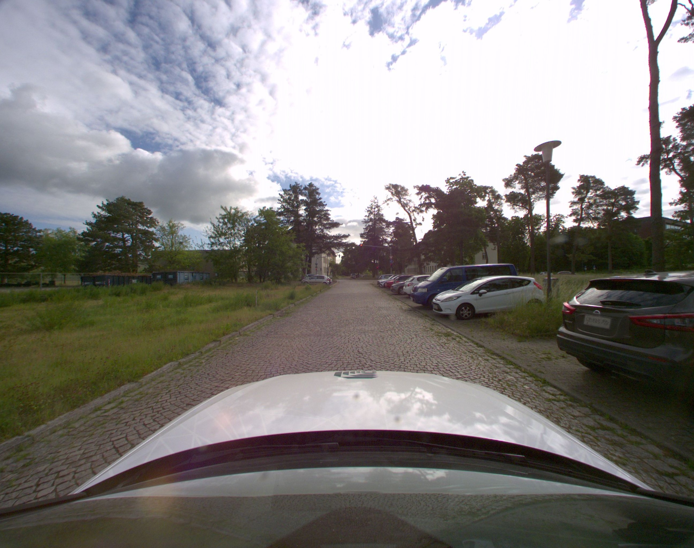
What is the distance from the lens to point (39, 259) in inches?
2383

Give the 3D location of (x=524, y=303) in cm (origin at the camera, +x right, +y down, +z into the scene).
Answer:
(500, 90, 751)

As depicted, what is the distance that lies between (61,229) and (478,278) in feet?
282

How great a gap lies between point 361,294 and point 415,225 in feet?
121

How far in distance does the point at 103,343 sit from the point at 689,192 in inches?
2440

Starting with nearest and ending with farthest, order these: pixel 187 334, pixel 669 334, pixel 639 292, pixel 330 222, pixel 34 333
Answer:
pixel 669 334 → pixel 639 292 → pixel 187 334 → pixel 34 333 → pixel 330 222

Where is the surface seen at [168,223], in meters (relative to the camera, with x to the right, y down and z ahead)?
(-41.06, -10.89, 58.03)

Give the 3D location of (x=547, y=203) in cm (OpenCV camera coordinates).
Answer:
(576, -200, 764)

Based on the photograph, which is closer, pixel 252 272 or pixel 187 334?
pixel 187 334

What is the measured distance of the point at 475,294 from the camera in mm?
9137

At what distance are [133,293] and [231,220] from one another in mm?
15694

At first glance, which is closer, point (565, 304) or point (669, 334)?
point (669, 334)

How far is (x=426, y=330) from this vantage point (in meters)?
7.25

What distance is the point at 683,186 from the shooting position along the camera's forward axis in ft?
102

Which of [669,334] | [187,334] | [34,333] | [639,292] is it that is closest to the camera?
[669,334]

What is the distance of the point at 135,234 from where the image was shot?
2163 inches

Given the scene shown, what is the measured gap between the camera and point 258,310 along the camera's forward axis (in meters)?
10.4

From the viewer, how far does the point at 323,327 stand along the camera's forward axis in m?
7.70

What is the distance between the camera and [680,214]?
71.4m

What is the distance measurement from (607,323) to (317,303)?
1194cm

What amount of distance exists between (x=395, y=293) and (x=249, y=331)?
14.6 m

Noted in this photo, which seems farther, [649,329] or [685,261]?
[685,261]

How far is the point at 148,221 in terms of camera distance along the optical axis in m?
59.2
